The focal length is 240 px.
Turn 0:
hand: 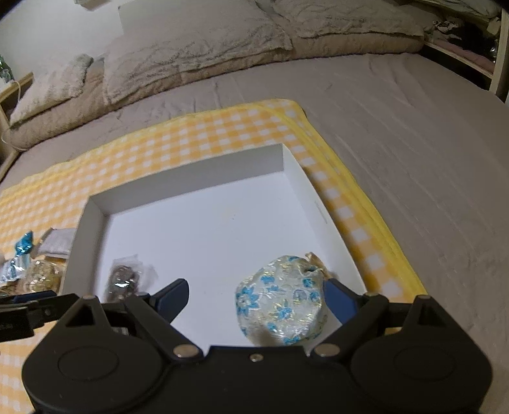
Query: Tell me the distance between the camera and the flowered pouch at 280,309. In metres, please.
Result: Approximately 0.190 meters
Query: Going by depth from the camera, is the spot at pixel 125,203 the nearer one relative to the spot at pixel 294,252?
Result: No
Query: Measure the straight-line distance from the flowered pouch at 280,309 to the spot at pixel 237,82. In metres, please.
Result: Approximately 0.660 meters
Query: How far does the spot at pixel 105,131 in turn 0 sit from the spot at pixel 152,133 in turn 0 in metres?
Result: Approximately 0.227 meters
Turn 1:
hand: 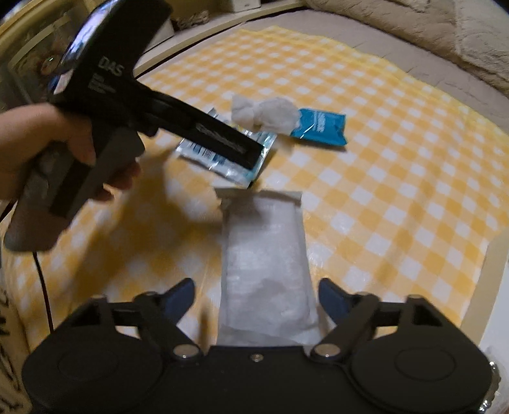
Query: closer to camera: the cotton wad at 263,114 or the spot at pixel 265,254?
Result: The spot at pixel 265,254
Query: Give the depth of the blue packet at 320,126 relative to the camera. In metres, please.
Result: Approximately 0.259 meters
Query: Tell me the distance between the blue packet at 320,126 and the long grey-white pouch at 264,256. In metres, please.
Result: Approximately 0.163 meters
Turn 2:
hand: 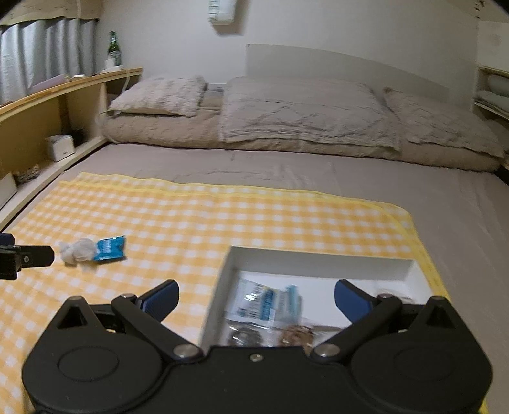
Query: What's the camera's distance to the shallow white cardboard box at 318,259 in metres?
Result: Approximately 0.354 meters
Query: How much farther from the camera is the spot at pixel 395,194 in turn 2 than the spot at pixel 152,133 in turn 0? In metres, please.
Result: 0.108 meters
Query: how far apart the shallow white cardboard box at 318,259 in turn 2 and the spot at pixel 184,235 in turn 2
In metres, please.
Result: Approximately 0.258 meters
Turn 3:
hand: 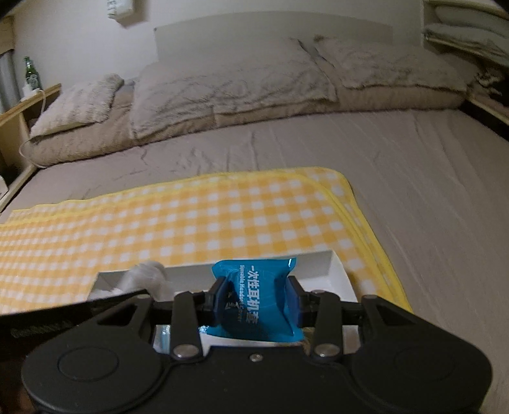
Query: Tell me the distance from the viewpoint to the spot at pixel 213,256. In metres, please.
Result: Approximately 0.344 meters
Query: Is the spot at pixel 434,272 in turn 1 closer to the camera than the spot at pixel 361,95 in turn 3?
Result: Yes
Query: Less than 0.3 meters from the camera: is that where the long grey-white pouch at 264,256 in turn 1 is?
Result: Yes
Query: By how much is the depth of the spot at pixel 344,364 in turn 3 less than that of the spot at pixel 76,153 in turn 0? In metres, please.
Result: 0.491 meters
